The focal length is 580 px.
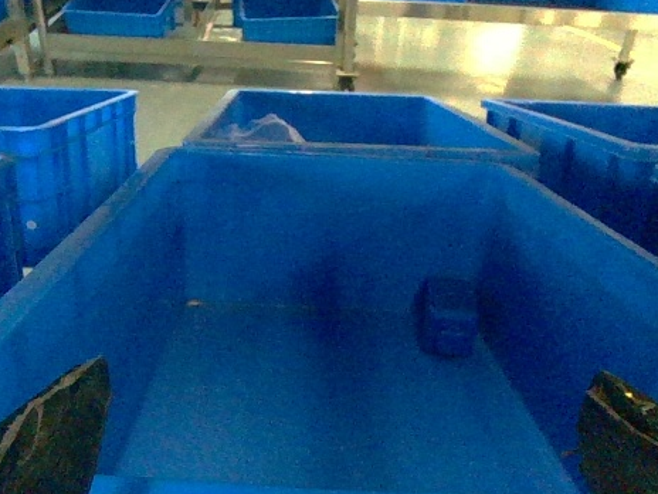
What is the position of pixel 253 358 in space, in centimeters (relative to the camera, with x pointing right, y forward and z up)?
(-6.5, 48.6, -9.6)

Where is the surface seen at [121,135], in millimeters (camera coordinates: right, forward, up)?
(-327, 884, 175)

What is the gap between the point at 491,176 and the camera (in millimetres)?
530

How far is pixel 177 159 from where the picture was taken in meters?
0.513

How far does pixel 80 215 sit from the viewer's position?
0.704 meters

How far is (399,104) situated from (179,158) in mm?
559

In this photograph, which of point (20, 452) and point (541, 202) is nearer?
point (20, 452)

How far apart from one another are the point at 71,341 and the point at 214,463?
6.26 inches

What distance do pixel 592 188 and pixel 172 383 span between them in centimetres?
50.8

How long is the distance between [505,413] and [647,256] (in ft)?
0.560

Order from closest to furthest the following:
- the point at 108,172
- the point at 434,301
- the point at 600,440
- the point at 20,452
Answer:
1. the point at 20,452
2. the point at 600,440
3. the point at 434,301
4. the point at 108,172

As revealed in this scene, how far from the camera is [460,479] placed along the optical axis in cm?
38.1

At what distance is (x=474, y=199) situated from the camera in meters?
0.538

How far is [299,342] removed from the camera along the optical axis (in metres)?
0.514

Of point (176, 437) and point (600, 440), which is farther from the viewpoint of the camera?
point (176, 437)

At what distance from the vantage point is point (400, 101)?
3.228 feet

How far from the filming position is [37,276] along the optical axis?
0.819 feet

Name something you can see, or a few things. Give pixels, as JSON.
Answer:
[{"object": "blue bin", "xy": [255, 185]}]
